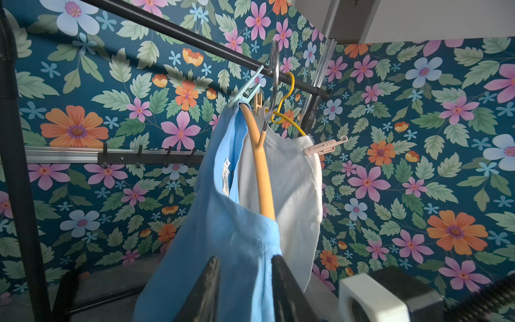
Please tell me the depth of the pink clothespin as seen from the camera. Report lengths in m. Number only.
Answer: 0.345
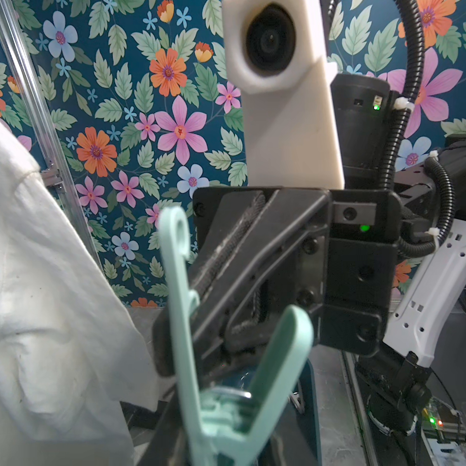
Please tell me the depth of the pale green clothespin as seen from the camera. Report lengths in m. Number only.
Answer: 0.061
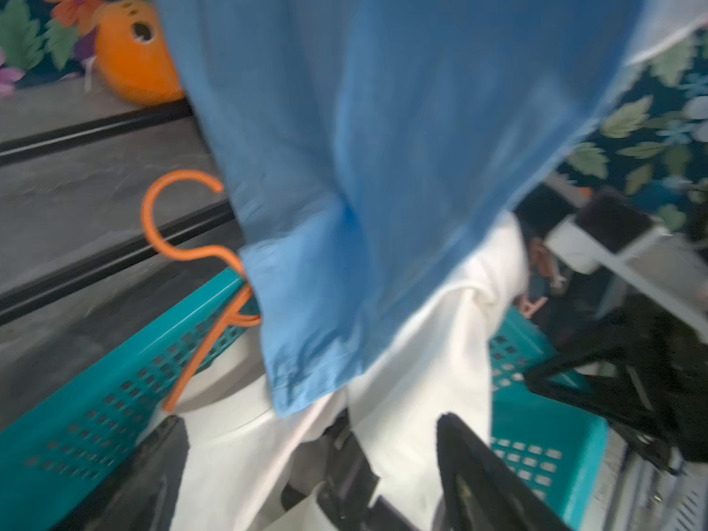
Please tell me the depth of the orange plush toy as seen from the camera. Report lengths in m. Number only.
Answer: 0.350
